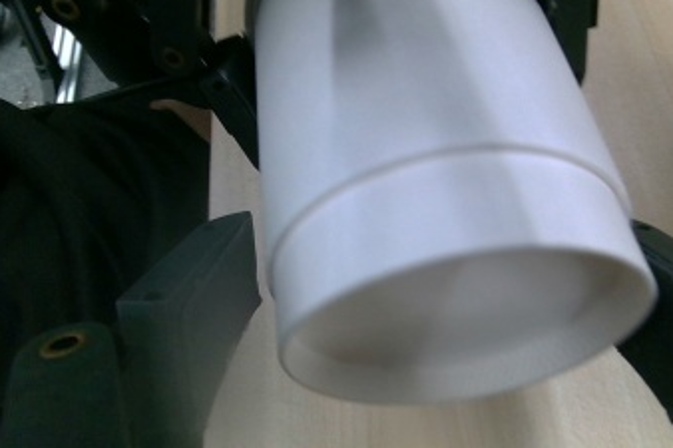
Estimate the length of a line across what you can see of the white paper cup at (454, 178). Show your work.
Physical size ≈ 6.0 cm
Endpoints: (263, 192), (614, 168)
Size in pixels = sqrt((614 - 263)^2 + (192 - 168)^2) = 352 px
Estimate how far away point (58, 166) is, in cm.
21.7
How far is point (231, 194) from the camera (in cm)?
17.7
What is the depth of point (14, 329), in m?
0.187
